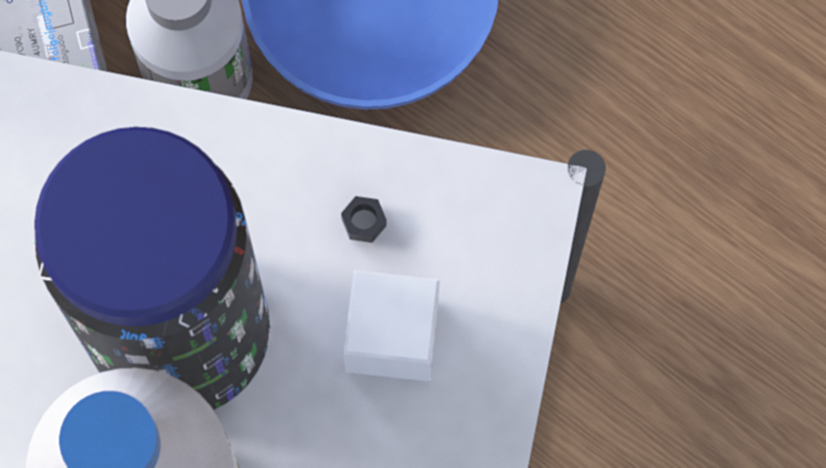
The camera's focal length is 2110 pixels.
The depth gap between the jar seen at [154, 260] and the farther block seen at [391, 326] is twelve centimetres.
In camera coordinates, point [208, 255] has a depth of sixty-eight centimetres.
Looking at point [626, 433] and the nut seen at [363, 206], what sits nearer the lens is the nut seen at [363, 206].
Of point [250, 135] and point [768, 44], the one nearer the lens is point [250, 135].
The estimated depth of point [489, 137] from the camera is one hundred six centimetres.
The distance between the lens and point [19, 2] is one hundred centimetres.
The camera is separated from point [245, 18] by one hundred three centimetres.
